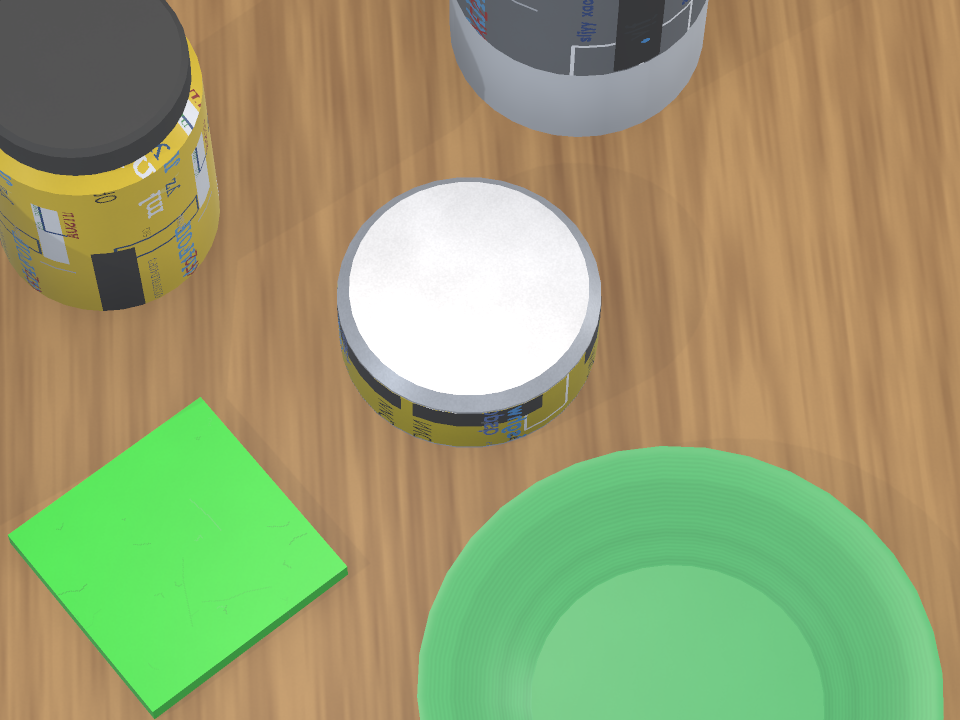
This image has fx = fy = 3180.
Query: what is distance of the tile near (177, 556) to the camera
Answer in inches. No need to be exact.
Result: 40 inches
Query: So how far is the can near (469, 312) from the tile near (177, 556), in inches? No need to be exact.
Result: 5 inches
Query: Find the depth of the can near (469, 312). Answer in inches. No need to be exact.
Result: 40 inches
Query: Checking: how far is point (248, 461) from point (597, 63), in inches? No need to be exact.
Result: 7 inches
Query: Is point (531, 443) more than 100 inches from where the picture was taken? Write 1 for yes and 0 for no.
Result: 0
